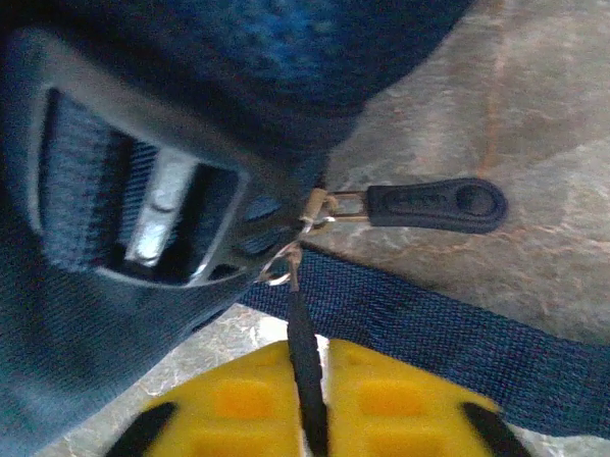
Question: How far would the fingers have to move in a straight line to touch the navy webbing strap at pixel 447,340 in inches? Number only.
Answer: 1.3

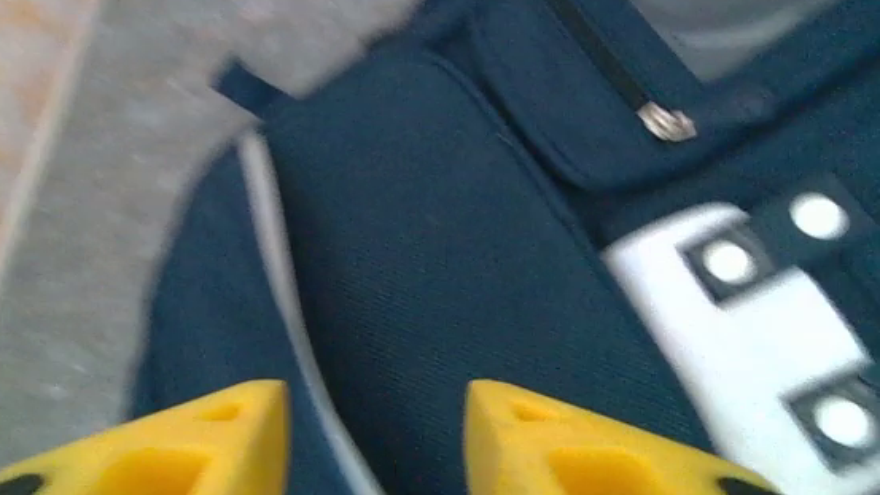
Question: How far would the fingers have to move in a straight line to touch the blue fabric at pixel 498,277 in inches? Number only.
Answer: 6.3

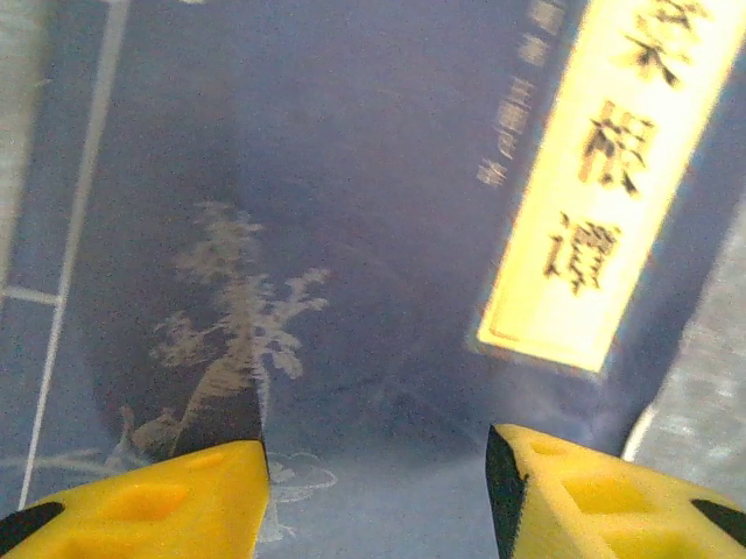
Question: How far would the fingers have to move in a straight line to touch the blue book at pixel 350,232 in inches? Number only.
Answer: 1.8

